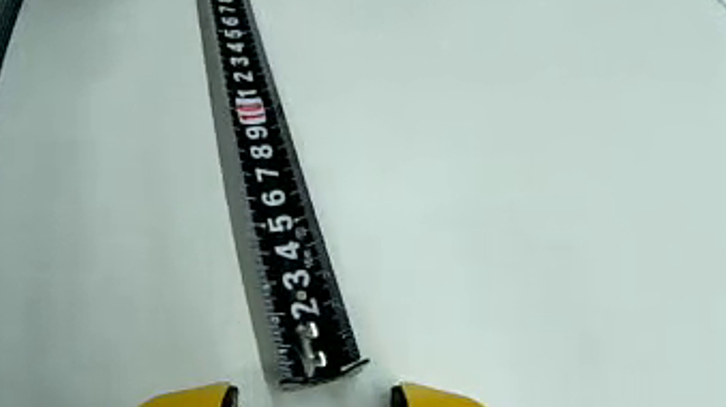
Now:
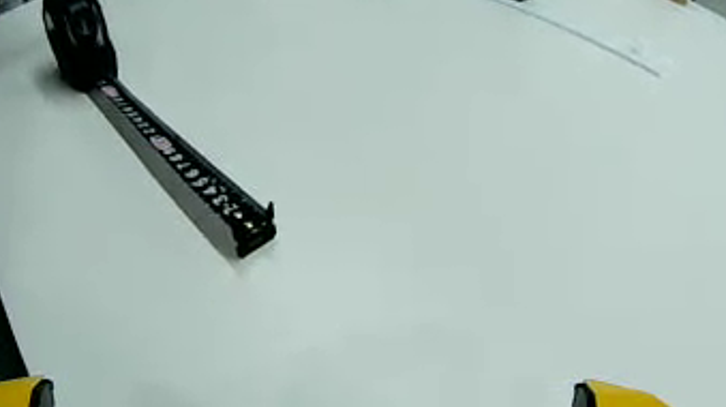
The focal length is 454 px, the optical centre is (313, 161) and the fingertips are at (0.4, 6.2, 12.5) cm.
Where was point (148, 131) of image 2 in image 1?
[242, 77]
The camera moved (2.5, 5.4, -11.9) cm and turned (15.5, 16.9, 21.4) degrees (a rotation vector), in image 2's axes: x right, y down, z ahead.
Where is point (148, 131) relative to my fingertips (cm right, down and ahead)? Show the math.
In image 1: (242, 77)
Lens distortion: small
With the camera's turn undone = (242, 77) rotated by (-15.5, -16.9, -21.4) degrees = (91, 258)
Parallax in y = 258 − 131 = 127 px
Pixels from centre = 258 − 161 = 97 px
Depth = (focal length × move down − pixels from centre × move ahead) ÷ parallax = (454 × 5.4 − 97 × (-11.9)) ÷ 127 = (2451.6 − (-1154.3)) ÷ 127 = 3605.9 ÷ 127 = 28.4 cm
Right of the camera ≈ -10.8 cm
Down from the camera ≈ -2.0 cm
From the fingertips = (right, down, depth) − fingertips = (-10.8, -2.0, 28.4) − (0.4, 6.2, 12.5) = (-11.2, -8.2, 15.9) cm
Would the fingertips close on that exact spot? no
